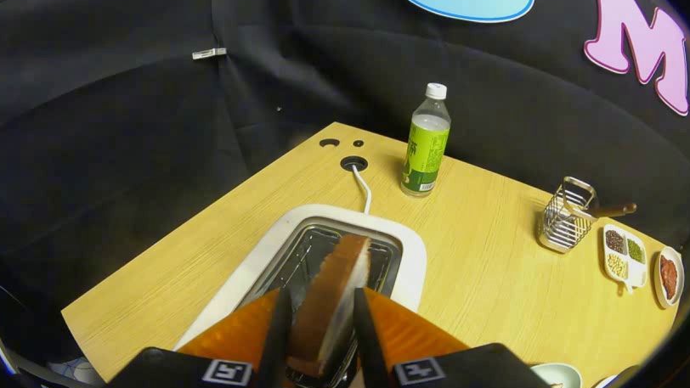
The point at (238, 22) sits 60 centimetres from the camera.
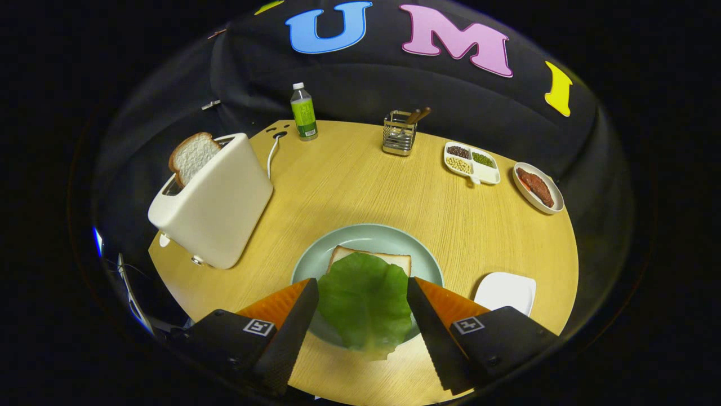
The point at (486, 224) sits 31 centimetres from the camera.
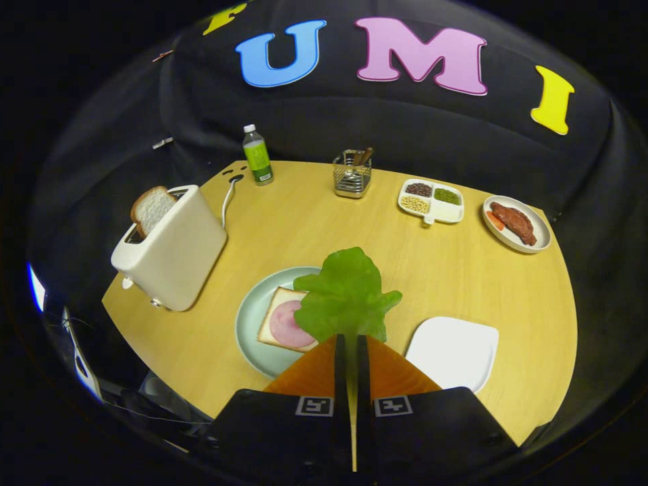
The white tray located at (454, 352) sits 24 centimetres from the camera.
